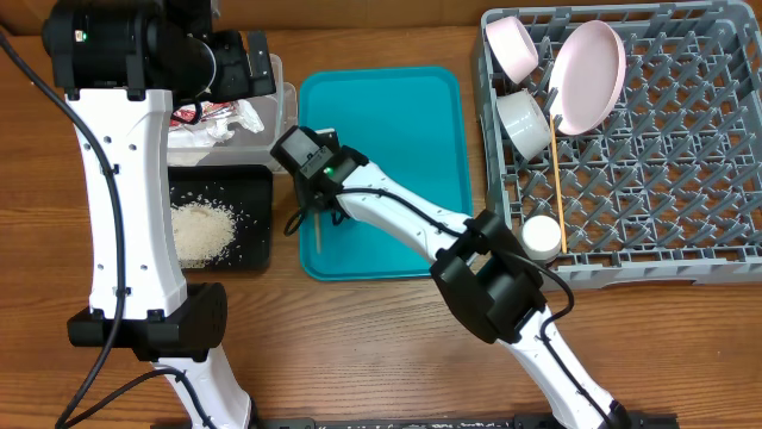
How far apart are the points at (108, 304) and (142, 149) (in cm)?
12.5
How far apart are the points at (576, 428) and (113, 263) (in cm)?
55.3
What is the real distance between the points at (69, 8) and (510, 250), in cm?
43.8
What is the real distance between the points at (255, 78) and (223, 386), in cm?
34.0
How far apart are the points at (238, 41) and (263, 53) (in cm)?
2.9
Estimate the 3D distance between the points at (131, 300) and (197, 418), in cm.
25.7
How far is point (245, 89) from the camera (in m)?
0.560
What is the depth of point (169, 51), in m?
0.415
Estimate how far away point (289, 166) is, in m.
0.758
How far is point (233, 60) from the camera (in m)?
0.558
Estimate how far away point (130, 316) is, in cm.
42.5
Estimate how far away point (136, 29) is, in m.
0.381
